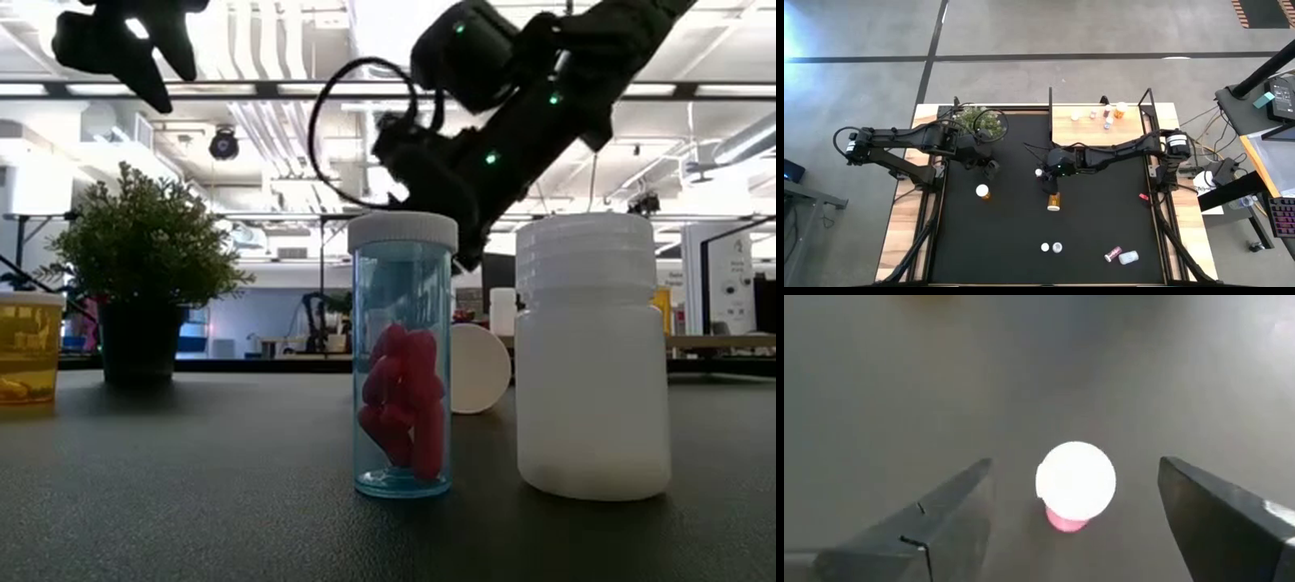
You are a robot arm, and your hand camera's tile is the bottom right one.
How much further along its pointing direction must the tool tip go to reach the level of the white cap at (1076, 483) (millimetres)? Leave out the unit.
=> 6
